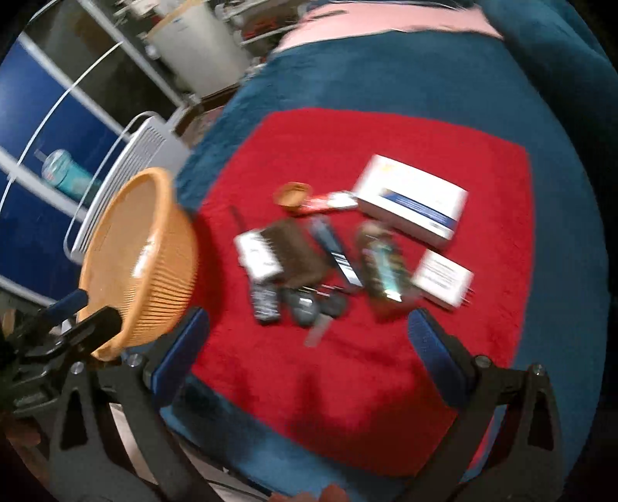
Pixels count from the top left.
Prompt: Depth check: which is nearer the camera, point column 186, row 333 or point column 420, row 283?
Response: point column 186, row 333

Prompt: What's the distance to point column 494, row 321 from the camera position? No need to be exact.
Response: around 166 millimetres

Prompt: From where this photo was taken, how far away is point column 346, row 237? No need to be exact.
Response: around 255 millimetres

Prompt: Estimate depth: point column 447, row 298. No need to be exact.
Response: around 178 millimetres

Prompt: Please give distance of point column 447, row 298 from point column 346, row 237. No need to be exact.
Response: around 125 millimetres

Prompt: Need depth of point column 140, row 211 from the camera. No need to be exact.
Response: around 323 millimetres

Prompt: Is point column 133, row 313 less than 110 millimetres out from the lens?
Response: nope

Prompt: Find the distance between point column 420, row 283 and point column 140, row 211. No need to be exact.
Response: around 408 millimetres

